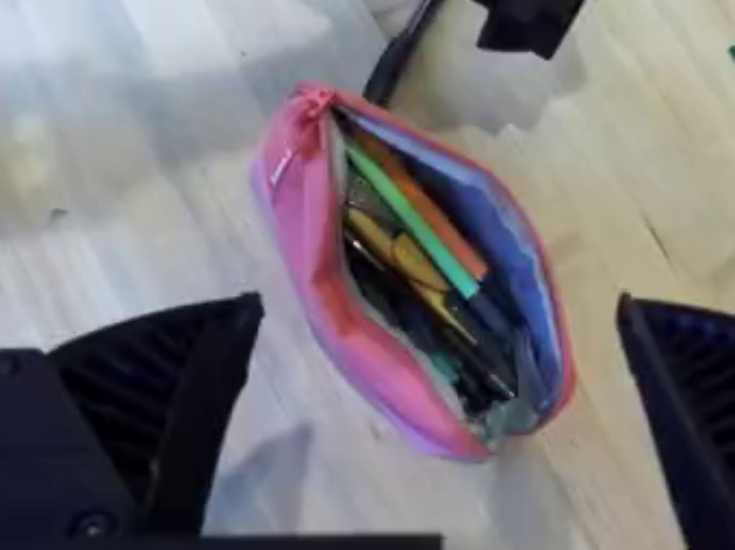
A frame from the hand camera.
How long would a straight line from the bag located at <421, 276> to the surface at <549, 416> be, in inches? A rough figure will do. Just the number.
4
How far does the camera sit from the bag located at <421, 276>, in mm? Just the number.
427
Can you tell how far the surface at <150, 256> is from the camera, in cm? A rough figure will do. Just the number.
46
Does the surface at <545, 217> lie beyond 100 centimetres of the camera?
No.
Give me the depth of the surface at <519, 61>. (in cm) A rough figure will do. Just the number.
51
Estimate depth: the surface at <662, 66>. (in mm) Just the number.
514
